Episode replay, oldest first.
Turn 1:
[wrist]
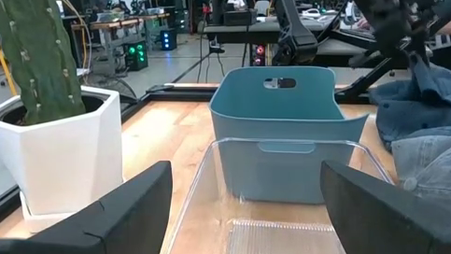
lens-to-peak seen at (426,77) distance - 0.495 m.
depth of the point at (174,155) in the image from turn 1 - 0.520 m.
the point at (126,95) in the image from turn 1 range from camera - 0.736 m.
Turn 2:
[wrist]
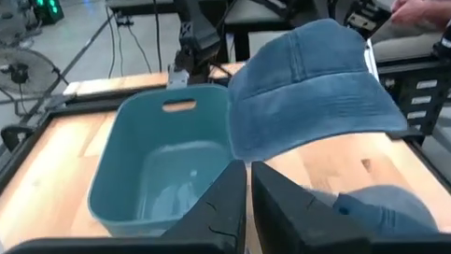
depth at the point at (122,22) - 1.165 m.
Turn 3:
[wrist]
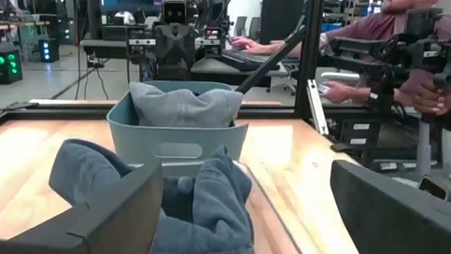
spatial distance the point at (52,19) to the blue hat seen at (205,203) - 6.253 m.
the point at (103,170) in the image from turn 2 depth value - 0.389 m.
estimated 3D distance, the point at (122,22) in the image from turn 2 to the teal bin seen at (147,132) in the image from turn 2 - 0.786 m.
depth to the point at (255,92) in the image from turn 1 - 0.594 m.
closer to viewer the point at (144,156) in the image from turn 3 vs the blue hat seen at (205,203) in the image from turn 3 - The blue hat seen at (205,203) in the image from turn 3.
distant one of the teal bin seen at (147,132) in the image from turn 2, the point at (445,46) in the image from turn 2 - The point at (445,46) in the image from turn 2.
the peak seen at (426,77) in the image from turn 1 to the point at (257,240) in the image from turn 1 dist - 0.392 m.
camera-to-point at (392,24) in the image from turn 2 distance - 1.406 m.
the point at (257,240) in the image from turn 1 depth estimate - 0.328 m.
